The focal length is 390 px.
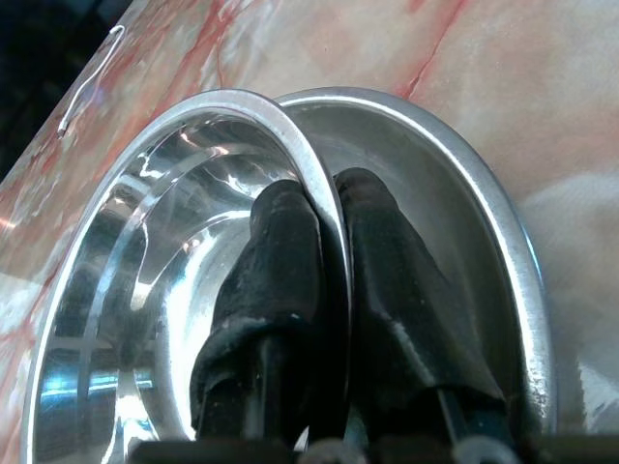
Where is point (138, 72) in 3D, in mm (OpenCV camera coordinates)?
(-197, -180, 459)

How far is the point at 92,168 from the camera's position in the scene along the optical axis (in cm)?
39.7

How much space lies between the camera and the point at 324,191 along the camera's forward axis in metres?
0.078

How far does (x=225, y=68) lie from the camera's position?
29.7 cm

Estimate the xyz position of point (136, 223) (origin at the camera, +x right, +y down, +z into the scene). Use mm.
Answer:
(-74, -1, 170)

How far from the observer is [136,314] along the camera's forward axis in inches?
6.78

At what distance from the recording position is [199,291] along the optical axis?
0.168 m

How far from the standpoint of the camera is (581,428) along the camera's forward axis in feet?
0.265

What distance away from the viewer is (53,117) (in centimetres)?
70.1

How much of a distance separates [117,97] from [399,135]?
1.439 ft

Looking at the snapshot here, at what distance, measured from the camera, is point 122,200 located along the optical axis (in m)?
0.164

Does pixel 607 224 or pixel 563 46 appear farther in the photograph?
pixel 563 46

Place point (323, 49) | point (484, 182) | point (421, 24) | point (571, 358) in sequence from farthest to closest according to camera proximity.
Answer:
1. point (323, 49)
2. point (421, 24)
3. point (484, 182)
4. point (571, 358)

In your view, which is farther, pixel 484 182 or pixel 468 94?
pixel 468 94

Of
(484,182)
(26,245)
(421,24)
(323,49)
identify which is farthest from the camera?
(26,245)

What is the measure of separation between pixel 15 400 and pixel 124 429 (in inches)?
5.82

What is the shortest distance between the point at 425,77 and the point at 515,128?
50 millimetres

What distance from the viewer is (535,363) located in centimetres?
8.4

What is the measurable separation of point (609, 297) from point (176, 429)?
0.496 feet

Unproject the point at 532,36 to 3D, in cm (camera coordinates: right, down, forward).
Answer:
(8.2, -6.8, 14.0)

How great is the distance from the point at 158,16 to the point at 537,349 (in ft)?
1.979

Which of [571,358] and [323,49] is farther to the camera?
[323,49]

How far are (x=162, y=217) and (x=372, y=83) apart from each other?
11.3 centimetres
